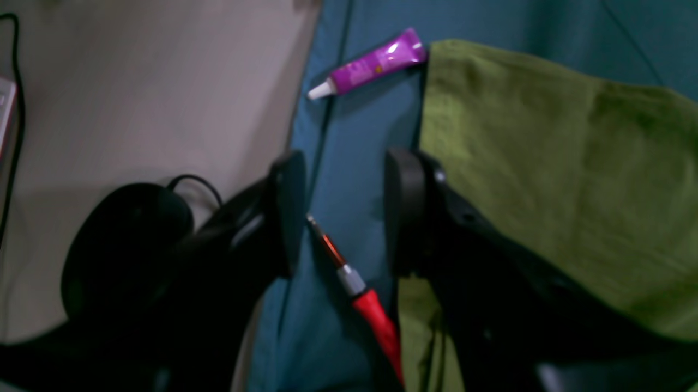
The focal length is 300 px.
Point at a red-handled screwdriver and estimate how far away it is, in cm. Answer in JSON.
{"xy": [364, 297], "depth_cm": 18.5}
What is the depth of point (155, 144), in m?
0.214
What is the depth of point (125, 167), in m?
0.214
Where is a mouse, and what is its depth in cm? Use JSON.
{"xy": [139, 221], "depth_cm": 18.6}
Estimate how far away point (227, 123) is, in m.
0.212
